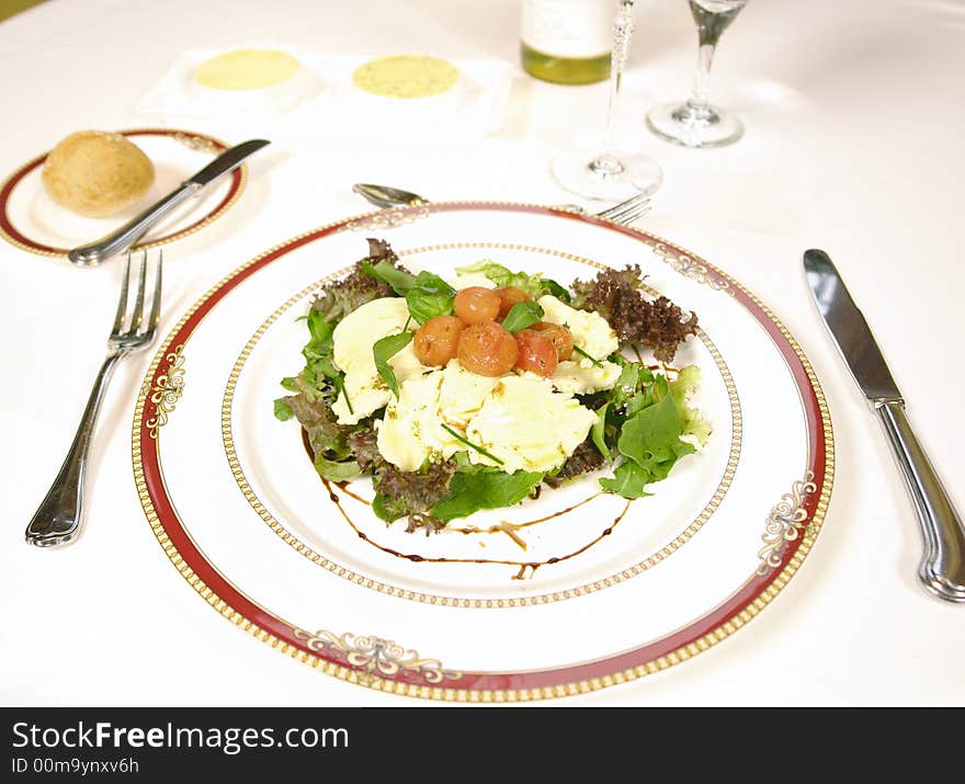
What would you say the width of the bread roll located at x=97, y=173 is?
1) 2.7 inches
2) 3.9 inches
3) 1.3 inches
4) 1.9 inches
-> 1)
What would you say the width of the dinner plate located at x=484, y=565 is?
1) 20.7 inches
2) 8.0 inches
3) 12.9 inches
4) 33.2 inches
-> 3)
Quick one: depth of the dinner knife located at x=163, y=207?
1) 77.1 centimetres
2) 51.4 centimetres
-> 1)
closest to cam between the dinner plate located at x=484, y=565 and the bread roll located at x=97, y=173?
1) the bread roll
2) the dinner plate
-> 2)
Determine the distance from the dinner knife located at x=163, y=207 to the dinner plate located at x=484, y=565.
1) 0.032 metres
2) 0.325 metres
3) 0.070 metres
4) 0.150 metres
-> 2)
